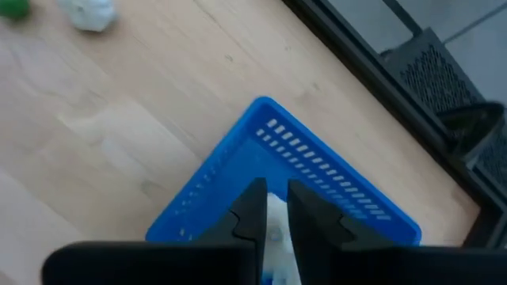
Q: Which one, up or down in the camera frame, makes the tool point straight at the white bulb @ [90, 13]?
A: Up
Q: Relative to the gripper, how far over to the left or right is the white bulb @ [90, 13]? A rough figure will do.
A: Left 5 inches
Q: How far in front of the end effector tip, along its axis, is the blue basket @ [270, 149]? A rough figure will do.
A: 4 inches
Q: Is the white bulb @ [90, 13] beyond where the jaws end up after a 2.5 inches advance along their pointing direction?
A: Yes
